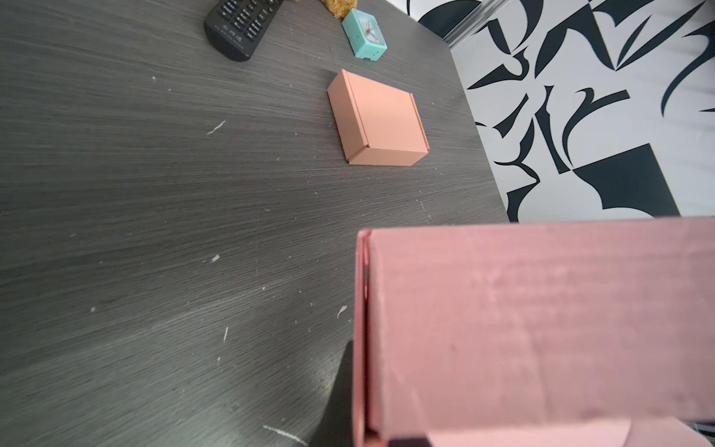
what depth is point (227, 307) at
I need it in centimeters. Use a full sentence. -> The distance between the lens and point (227, 307) is 20.6 centimeters.
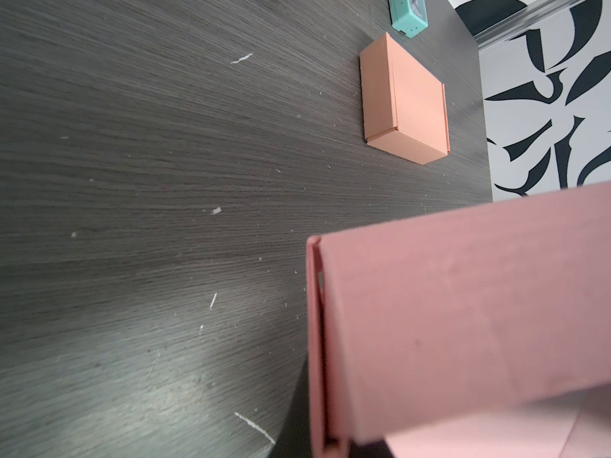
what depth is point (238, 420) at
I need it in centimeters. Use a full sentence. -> The distance between the lens and point (238, 420) is 18.9 centimeters.
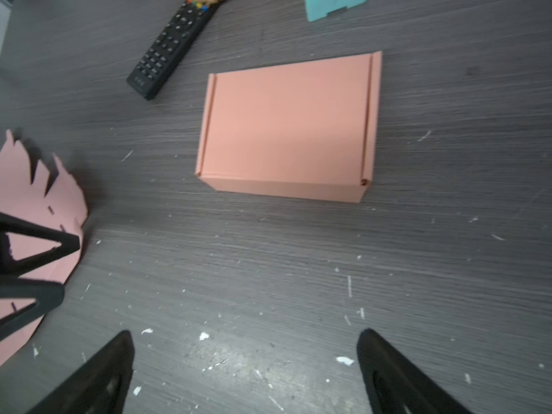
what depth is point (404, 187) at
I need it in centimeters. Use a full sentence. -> The distance between the lens and point (404, 187) is 21.3 centimeters.
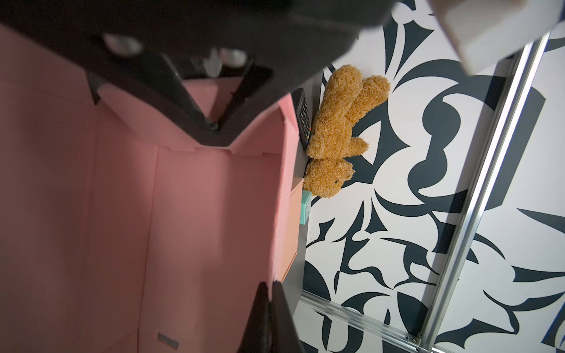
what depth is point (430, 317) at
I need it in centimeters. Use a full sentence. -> The distance between the lens and point (430, 317) is 61.7 centimeters.
